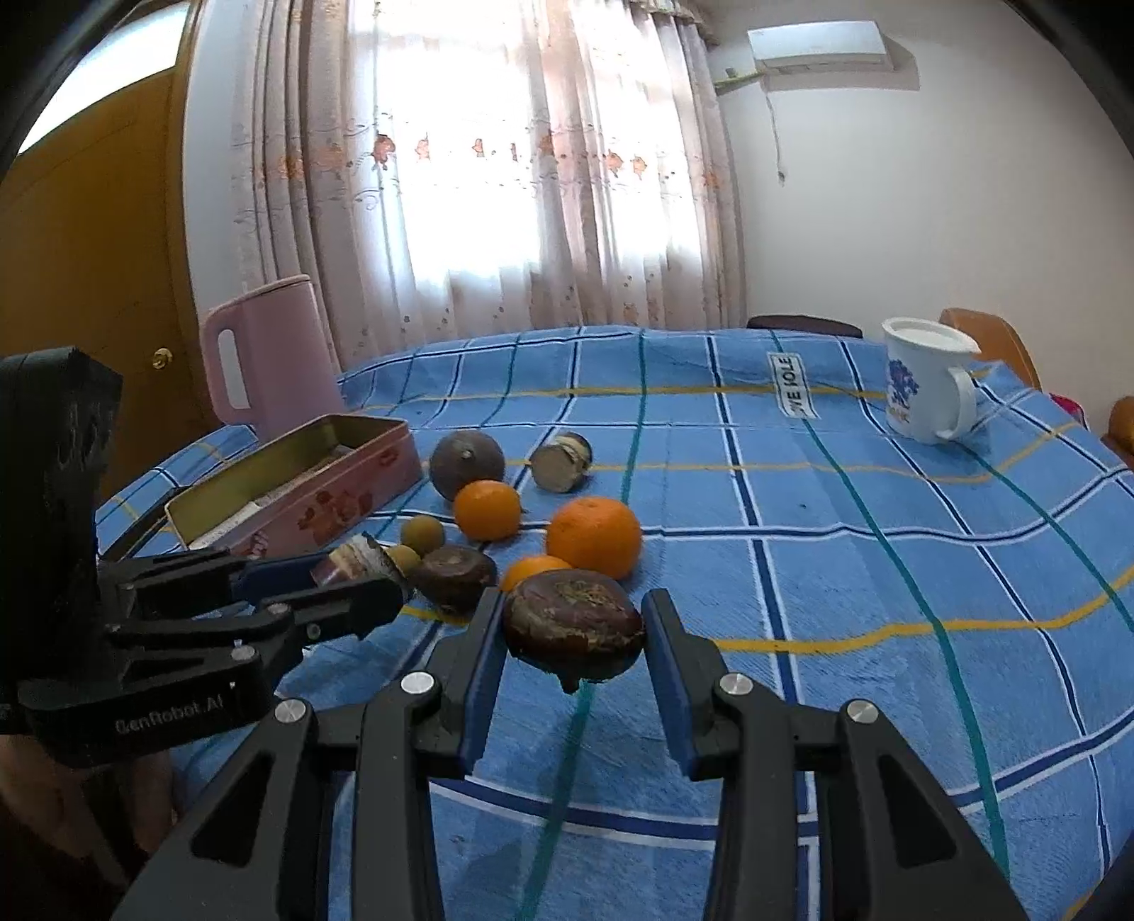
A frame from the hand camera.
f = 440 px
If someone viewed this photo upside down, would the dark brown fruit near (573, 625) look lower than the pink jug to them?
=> no
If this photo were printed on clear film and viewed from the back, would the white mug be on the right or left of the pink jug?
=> left
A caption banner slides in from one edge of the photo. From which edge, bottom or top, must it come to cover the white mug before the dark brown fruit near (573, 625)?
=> top
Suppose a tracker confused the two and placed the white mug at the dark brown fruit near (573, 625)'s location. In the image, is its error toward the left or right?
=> left
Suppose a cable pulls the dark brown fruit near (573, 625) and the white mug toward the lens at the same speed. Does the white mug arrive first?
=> no
